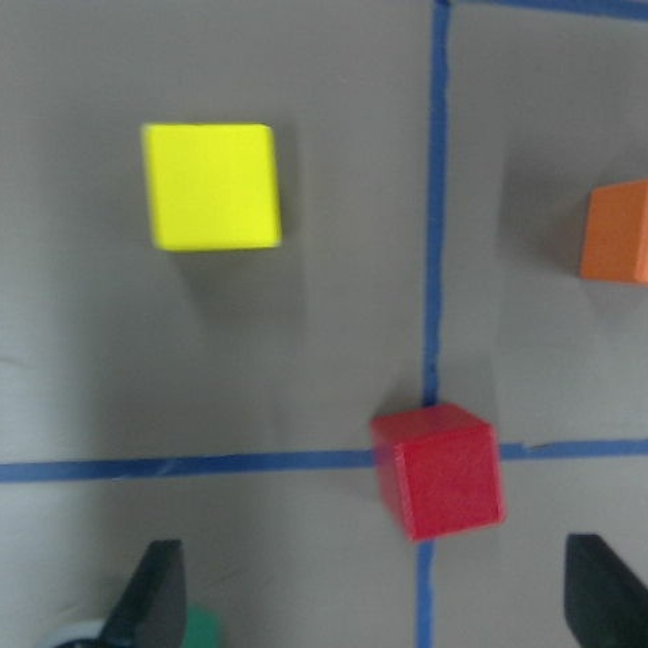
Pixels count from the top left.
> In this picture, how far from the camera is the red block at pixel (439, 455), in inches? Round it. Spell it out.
Eleven inches.
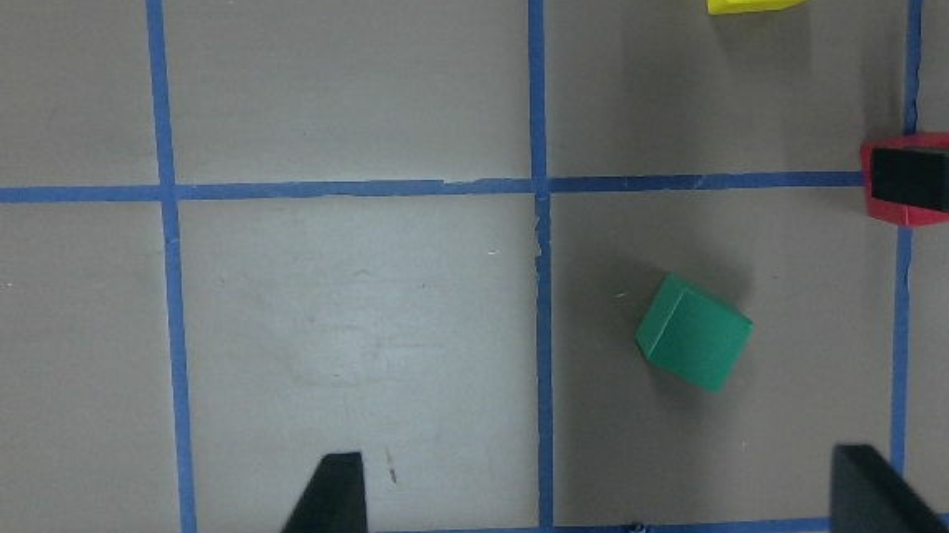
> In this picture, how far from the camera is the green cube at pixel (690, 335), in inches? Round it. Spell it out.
Eighteen inches.
